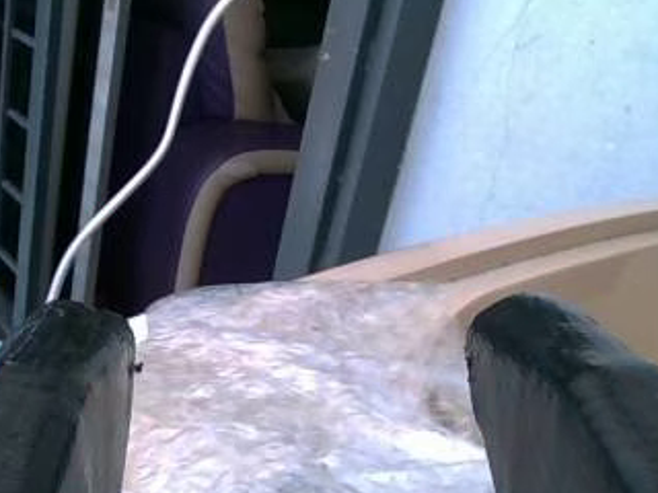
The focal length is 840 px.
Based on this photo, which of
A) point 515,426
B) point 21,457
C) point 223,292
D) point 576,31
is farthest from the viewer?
point 576,31

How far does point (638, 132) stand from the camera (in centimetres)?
64.8

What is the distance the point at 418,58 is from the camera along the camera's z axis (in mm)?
772

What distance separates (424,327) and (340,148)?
0.57 meters

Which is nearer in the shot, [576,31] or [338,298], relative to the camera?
[338,298]

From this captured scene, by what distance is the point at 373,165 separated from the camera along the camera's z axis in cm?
79.3

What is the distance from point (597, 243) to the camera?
14.35 inches

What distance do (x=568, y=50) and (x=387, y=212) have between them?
227mm

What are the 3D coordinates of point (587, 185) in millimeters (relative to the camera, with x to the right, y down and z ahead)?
(202, -47, 681)

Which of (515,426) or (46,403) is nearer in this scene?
(46,403)

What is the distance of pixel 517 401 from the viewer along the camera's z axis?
89 millimetres

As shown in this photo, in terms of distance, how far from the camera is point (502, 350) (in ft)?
0.30

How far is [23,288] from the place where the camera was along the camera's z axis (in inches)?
57.93

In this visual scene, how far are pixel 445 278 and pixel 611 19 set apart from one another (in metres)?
0.44

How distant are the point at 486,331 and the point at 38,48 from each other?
1.40 metres

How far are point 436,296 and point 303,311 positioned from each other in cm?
5.9

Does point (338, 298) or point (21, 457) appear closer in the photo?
point (21, 457)

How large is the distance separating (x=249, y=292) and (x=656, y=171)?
0.48 m

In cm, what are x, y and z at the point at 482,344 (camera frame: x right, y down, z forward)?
(1.8, 1.2, 10.2)

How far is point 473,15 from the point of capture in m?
0.75

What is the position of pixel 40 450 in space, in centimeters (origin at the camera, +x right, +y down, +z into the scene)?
(-2.3, 1.6, 6.3)

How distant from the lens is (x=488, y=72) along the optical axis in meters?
0.74

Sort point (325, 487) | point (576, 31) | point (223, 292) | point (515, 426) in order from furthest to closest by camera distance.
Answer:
point (576, 31) → point (223, 292) → point (325, 487) → point (515, 426)
